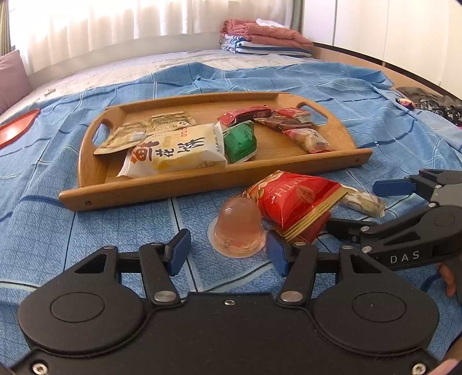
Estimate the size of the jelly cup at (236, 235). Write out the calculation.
Physical size: about 4.5 cm
Edges: (227, 199), (243, 258)
Apparent size = sqrt((243 - 227)^2 + (258 - 199)^2) = 61 px
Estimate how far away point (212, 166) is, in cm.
19.7
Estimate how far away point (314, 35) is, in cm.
119.4
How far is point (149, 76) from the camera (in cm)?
51.6
